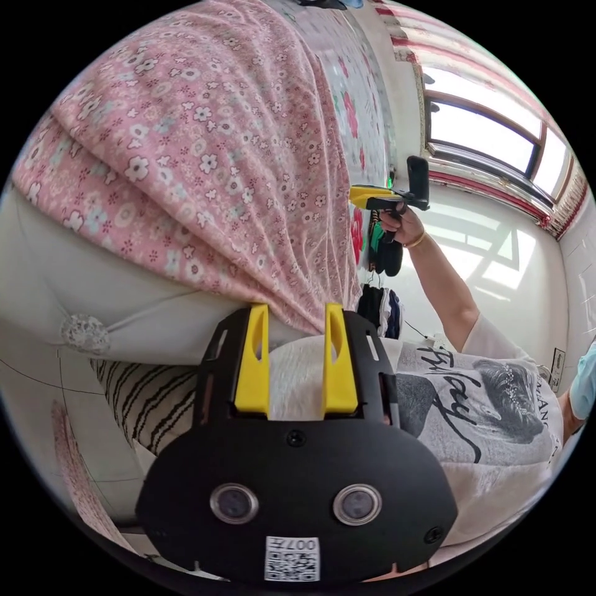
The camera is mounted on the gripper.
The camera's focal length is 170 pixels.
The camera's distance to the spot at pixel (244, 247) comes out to 14.9 centimetres.
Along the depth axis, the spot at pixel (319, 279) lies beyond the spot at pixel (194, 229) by 24.3 centimetres.
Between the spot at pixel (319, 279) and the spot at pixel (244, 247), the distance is 20.6 centimetres.
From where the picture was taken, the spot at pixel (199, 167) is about 8.8 centimetres away.
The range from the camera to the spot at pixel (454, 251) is 147.7 centimetres.
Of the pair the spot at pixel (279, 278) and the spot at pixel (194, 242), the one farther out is the spot at pixel (279, 278).
